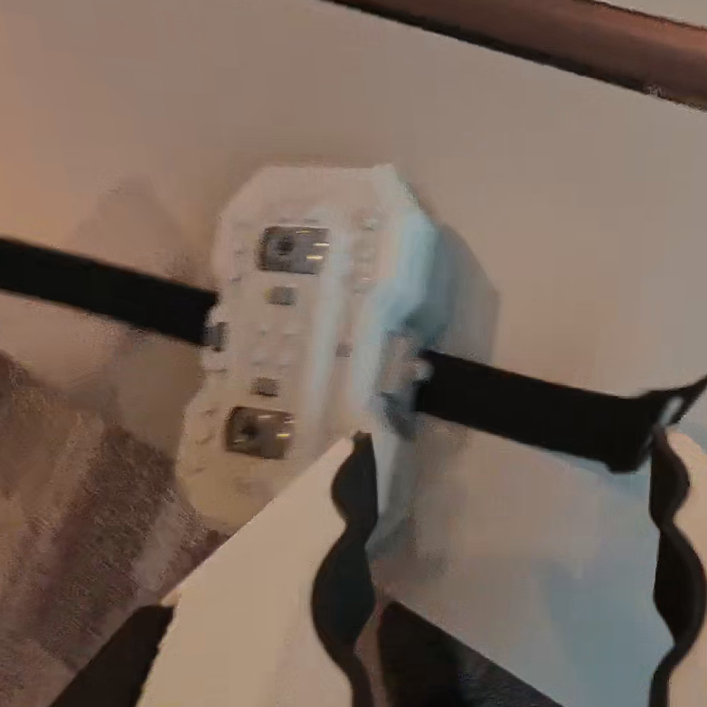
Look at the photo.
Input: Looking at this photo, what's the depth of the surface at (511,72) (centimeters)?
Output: Close to 23.1 centimeters.
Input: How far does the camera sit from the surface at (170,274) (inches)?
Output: 11.1 inches.
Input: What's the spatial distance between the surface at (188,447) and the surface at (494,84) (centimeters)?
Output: They're about 13.8 centimeters apart.
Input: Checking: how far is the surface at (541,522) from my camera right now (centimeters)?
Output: About 18.8 centimeters.
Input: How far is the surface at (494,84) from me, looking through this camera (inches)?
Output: Depth: 9.2 inches.
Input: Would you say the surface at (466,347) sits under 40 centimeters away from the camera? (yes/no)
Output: yes
